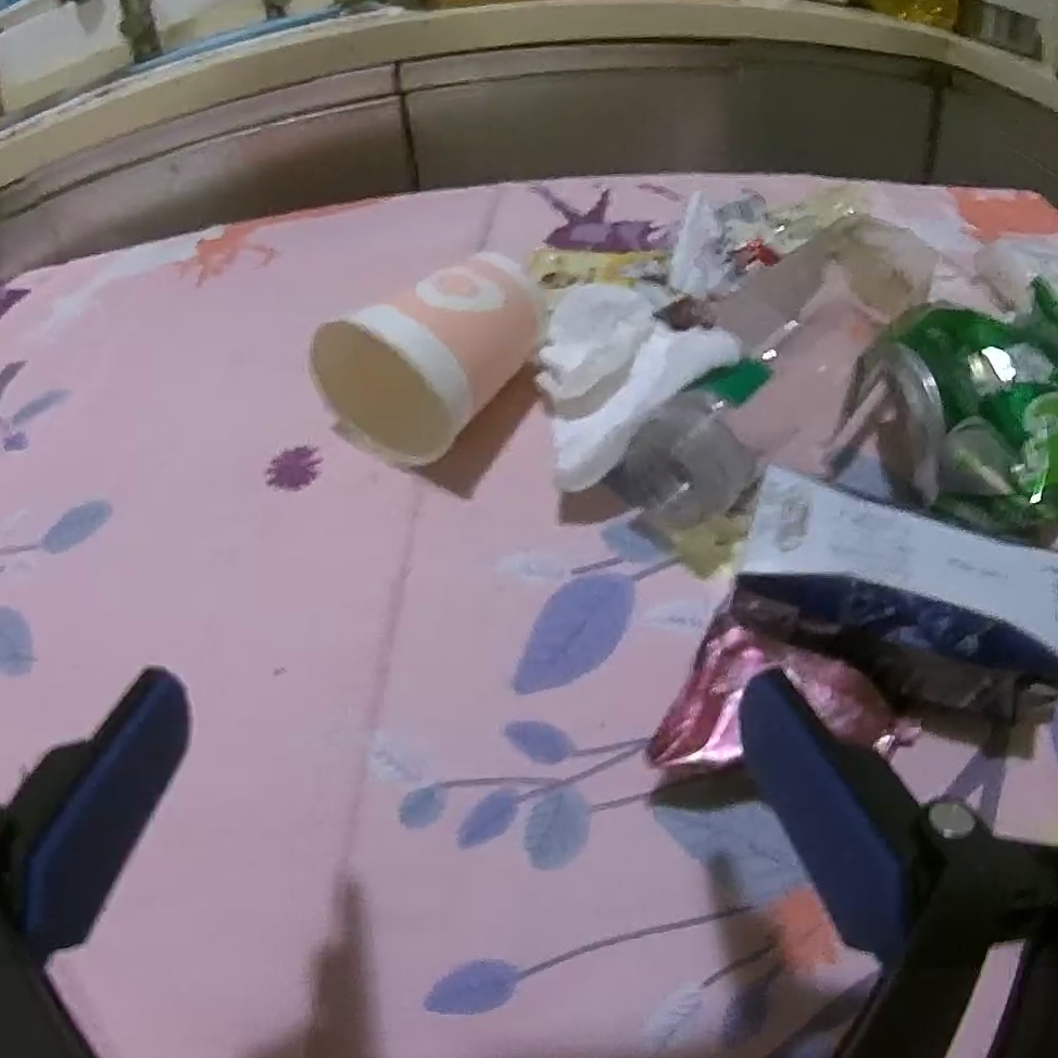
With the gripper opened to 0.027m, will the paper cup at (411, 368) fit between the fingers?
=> No
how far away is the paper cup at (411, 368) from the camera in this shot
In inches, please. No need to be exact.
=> 9in
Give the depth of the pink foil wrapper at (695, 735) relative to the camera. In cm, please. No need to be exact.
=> 15cm
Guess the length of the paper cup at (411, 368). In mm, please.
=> 95mm
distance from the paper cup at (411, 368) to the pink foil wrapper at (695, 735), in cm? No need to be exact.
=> 15cm
